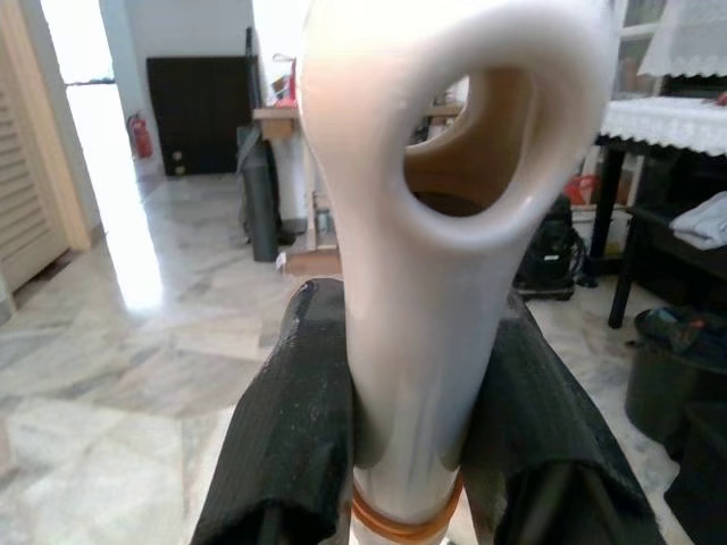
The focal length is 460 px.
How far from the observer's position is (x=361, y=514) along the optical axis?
0.09 meters

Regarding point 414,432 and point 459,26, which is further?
point 414,432

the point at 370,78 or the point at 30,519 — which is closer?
the point at 370,78

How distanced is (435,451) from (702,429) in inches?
41.79

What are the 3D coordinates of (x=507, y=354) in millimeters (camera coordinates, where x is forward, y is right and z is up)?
(68, 21, -12)

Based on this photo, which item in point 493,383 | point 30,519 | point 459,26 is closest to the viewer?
point 459,26

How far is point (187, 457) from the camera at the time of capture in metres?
1.12

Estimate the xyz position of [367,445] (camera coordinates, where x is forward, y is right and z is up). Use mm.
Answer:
(73, 0, -27)

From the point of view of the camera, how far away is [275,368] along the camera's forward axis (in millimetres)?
67

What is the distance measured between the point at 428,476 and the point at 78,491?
49.71 inches

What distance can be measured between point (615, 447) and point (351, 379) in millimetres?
36

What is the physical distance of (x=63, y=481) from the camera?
106.7 centimetres

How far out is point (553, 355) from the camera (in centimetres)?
7.0

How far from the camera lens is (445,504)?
8.5cm

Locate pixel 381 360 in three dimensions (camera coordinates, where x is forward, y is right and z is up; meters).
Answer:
(0.060, 0.002, -0.012)

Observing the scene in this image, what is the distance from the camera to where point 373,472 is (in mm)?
77

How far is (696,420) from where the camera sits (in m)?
0.90

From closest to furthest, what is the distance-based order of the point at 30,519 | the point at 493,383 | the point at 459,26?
1. the point at 459,26
2. the point at 493,383
3. the point at 30,519

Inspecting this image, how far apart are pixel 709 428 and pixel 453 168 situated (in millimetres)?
1077

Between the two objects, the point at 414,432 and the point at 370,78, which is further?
the point at 414,432

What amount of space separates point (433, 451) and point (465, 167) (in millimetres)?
43

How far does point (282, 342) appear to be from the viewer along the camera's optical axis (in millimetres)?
72
